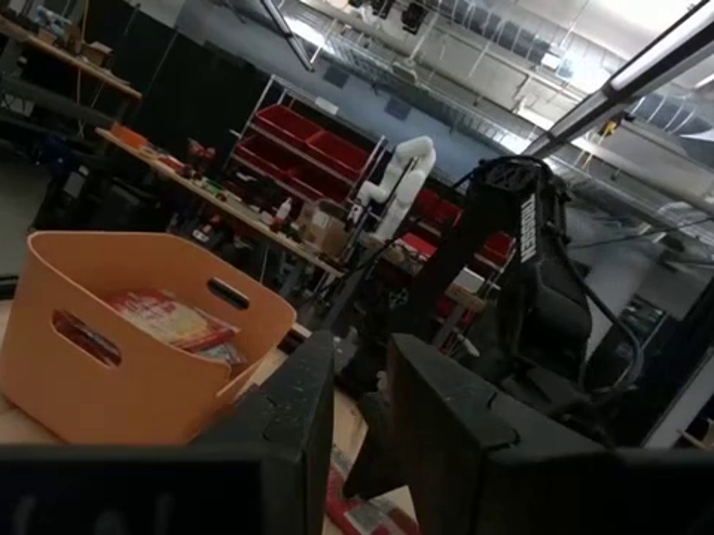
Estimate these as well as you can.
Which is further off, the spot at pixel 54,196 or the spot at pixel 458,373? The spot at pixel 54,196
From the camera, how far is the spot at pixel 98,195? 2.96 m
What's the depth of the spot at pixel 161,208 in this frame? 3.08 m
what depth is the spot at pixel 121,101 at 3.93 m
